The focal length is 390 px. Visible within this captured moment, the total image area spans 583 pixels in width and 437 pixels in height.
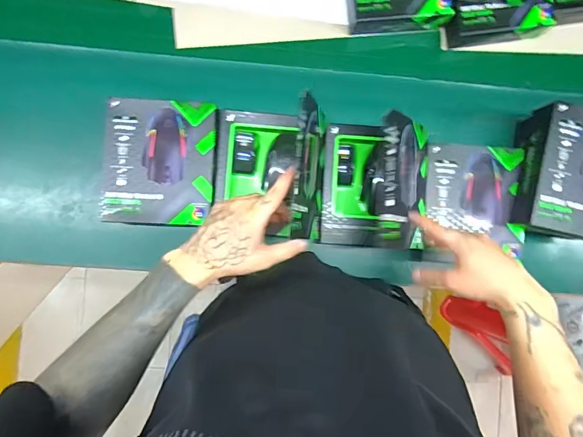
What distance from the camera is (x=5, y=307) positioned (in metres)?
1.365

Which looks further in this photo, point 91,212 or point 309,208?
point 91,212

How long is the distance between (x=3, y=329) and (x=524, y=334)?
5.279 feet

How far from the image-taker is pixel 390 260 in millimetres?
643

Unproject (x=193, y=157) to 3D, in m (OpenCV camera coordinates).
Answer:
(-0.144, -0.090, 0.570)

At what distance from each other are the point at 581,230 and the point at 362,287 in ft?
1.110

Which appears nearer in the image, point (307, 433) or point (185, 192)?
point (307, 433)

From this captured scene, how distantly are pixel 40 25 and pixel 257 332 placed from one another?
78.3 cm

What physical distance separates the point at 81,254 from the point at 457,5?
729 mm

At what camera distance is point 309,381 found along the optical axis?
0.938ft

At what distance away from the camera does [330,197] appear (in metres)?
0.576

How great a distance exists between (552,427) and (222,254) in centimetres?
35.6

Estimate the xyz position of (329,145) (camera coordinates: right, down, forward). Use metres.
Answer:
(0.056, -0.108, 0.574)

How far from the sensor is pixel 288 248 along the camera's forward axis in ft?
1.439

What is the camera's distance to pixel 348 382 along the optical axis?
0.949 feet

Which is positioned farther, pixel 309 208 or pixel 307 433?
pixel 309 208

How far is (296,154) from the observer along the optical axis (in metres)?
0.461

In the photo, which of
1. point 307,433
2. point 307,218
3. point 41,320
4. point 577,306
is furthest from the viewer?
point 41,320

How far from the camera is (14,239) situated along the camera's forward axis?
639 mm

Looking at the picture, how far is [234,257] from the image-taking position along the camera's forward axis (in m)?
0.412

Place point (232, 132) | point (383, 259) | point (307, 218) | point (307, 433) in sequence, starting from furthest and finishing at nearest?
point (383, 259)
point (232, 132)
point (307, 218)
point (307, 433)

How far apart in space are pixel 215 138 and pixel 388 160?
0.839ft

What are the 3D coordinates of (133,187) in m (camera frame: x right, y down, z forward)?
(-0.228, -0.045, 0.565)
